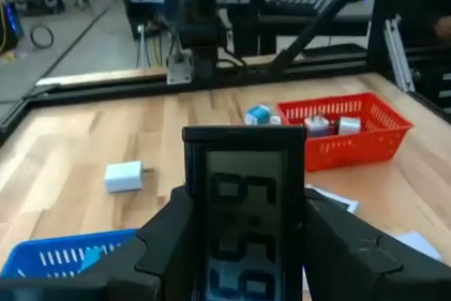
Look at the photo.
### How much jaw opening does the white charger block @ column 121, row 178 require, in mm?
47 millimetres

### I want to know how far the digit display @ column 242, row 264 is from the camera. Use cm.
9.4 centimetres

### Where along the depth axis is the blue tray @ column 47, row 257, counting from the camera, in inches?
12.2 inches

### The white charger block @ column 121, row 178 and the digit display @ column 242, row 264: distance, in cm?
37.7 centimetres

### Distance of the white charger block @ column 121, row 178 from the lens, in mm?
448 millimetres

